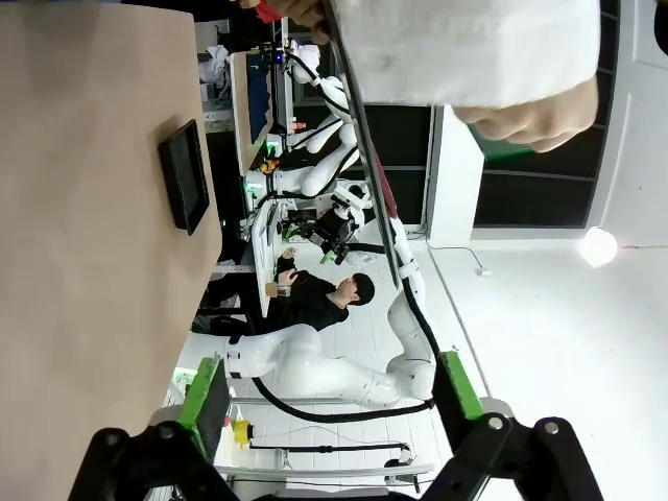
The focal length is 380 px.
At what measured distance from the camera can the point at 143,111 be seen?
50.1 cm

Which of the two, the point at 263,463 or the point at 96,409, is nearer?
the point at 96,409

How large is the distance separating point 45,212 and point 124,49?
27.1 cm

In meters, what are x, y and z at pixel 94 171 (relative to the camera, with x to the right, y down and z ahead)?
(-0.288, -0.101, 0.384)

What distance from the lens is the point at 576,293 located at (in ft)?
13.620

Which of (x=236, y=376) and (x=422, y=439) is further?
(x=422, y=439)

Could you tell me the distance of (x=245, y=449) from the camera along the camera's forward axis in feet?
4.544

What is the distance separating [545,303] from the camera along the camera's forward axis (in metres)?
4.088

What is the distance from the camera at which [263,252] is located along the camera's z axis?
7.056 ft

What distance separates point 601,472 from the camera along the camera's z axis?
87.92 inches

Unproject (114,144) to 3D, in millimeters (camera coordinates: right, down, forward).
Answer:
(-289, -147, 425)

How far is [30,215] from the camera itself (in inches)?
10.67

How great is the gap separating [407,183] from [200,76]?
370.9 cm

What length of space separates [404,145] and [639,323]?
3825mm

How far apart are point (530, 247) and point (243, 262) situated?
452.3cm

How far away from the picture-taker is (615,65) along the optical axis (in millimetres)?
3702

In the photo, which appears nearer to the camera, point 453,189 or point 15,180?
point 15,180
